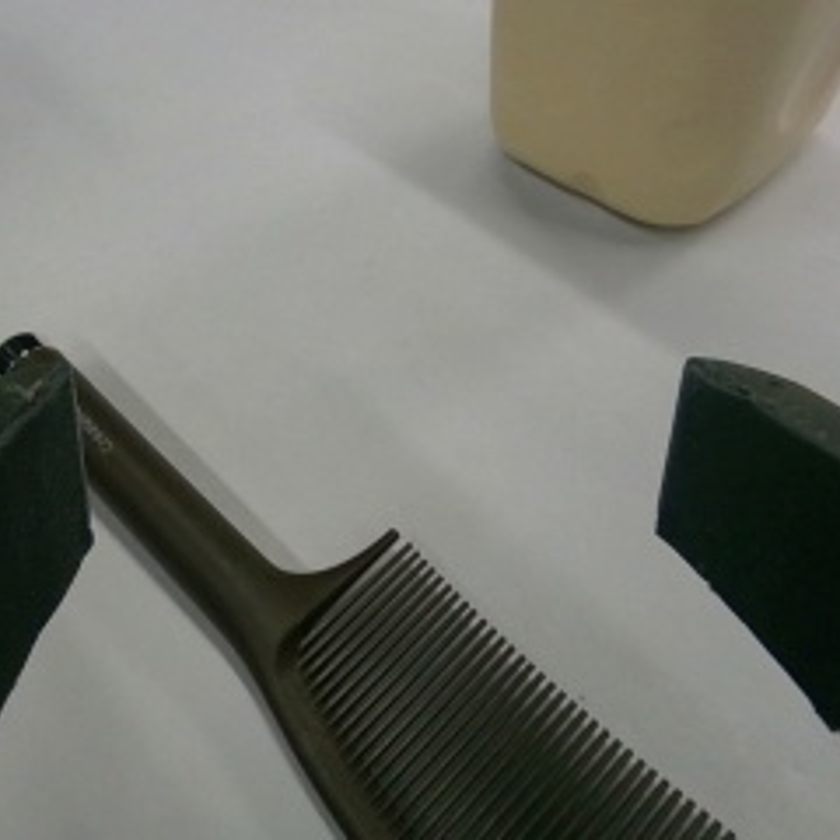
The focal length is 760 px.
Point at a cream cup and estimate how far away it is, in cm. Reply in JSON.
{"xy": [666, 96], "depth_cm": 18.7}
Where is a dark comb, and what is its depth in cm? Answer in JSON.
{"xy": [404, 673], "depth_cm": 15.9}
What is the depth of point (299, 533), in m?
0.187
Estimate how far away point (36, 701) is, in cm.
17.3
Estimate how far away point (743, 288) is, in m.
0.210
